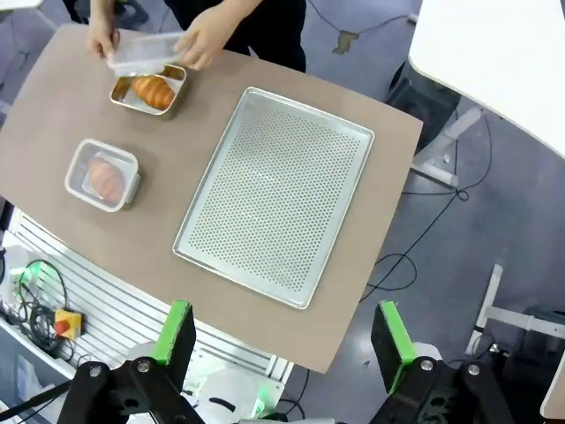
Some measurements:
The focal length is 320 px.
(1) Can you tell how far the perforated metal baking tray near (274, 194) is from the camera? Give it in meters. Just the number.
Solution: 0.663
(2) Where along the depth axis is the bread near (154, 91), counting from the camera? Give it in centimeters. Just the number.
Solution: 66.2
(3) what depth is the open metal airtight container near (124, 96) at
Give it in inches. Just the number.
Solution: 27.8
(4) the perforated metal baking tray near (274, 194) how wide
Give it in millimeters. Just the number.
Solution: 308
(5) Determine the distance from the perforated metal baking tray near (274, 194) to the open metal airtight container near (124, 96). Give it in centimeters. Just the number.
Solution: 46.8
